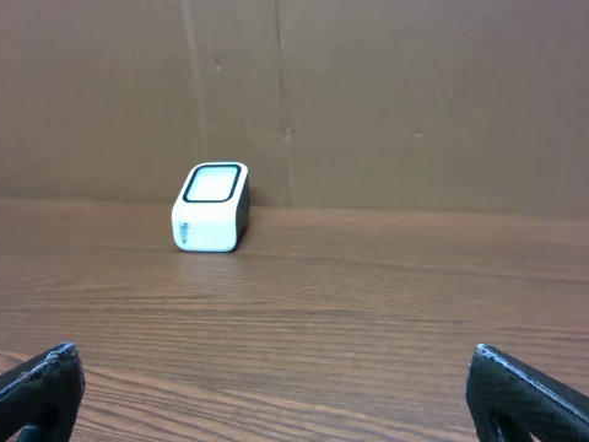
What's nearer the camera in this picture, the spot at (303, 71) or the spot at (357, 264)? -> spot at (357, 264)
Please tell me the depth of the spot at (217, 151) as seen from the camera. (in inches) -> 26.0
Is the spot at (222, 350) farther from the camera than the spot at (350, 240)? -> No
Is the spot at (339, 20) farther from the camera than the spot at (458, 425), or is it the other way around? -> spot at (339, 20)
